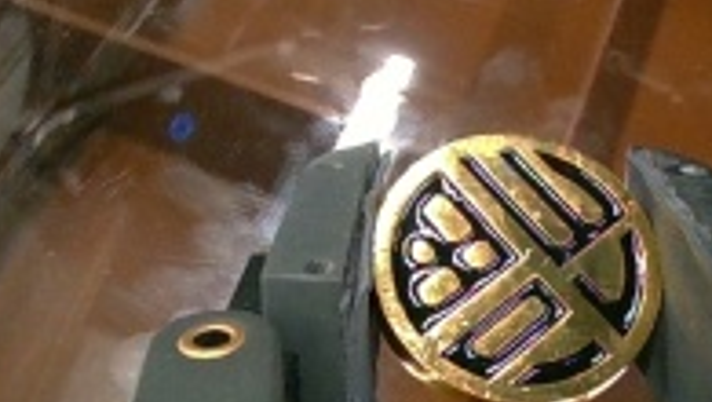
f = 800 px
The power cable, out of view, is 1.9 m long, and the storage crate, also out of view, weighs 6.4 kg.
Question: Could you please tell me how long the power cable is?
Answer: 1.9 m

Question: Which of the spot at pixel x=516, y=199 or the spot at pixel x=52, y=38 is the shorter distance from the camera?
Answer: spot at pixel x=516, y=199

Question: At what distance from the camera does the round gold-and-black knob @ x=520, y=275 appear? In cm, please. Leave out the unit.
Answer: 8.7

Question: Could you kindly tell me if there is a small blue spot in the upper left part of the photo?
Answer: Yes, there is a small blue spot there.

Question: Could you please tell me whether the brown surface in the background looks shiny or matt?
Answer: Shiny, with bright reflections

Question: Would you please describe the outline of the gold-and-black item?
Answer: The gold-and-black item has a round outline.

